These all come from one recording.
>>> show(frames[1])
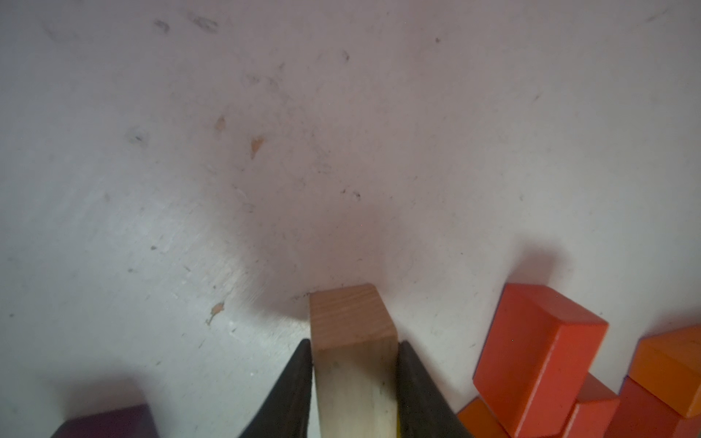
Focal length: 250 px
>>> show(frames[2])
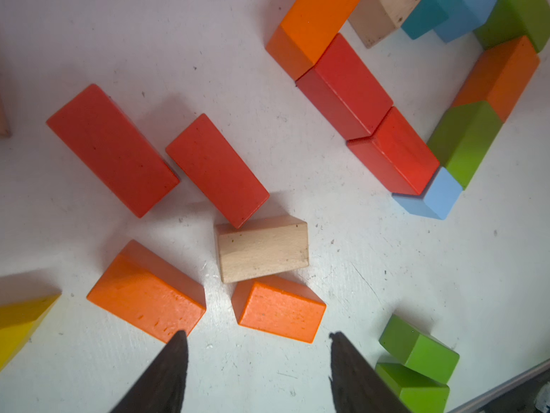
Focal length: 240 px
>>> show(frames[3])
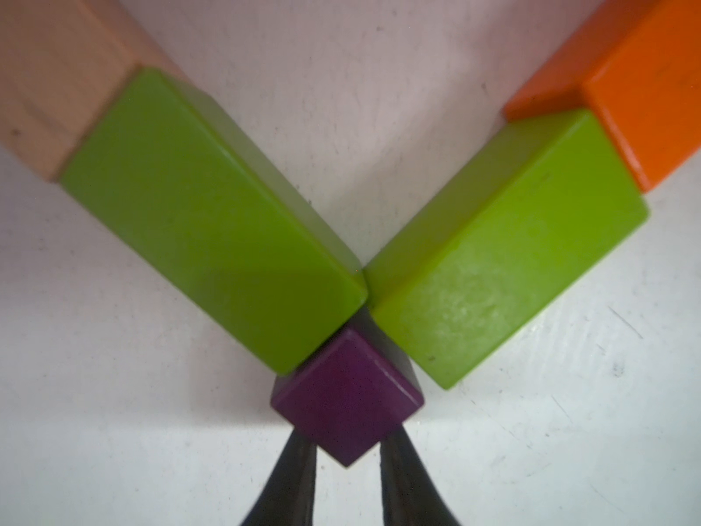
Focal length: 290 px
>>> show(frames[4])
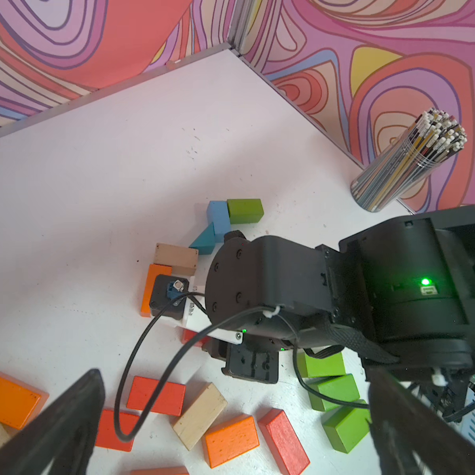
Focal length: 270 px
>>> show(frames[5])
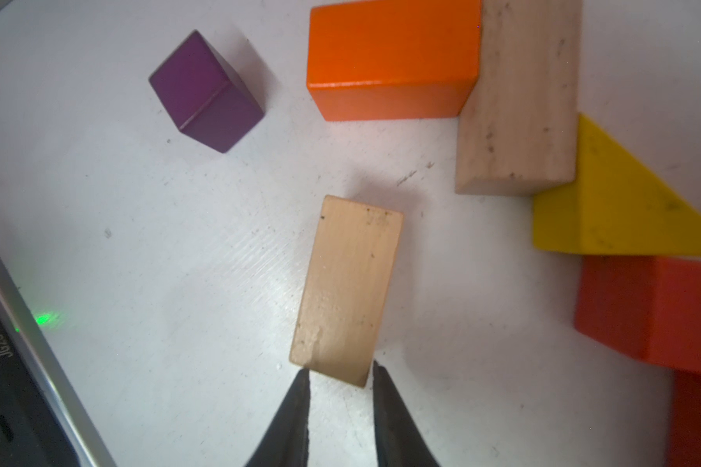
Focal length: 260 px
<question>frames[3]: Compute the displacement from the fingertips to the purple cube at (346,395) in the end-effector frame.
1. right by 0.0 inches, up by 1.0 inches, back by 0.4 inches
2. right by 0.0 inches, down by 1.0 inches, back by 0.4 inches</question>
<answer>1</answer>
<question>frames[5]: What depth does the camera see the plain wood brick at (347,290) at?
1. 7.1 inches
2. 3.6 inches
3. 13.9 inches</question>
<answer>2</answer>
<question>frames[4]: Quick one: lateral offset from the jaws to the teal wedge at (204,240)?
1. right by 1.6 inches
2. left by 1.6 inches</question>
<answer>2</answer>
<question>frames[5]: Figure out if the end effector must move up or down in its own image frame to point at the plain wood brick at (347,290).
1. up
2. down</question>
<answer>1</answer>
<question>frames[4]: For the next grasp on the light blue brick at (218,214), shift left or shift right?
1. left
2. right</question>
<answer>1</answer>
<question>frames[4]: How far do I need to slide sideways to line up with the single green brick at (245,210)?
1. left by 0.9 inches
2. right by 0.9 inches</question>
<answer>2</answer>
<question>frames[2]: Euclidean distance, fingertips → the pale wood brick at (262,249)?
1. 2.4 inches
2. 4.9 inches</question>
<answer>1</answer>
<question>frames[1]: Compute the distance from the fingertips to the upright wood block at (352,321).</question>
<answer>0.6 inches</answer>
